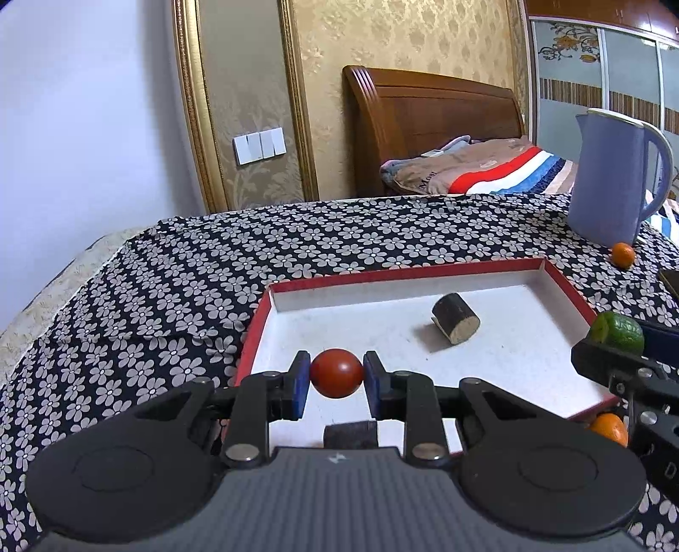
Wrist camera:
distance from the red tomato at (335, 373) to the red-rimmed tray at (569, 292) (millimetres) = 282
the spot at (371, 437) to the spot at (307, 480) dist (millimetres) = 138
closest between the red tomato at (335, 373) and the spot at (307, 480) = spot at (307, 480)
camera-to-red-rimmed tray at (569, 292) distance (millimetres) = 269
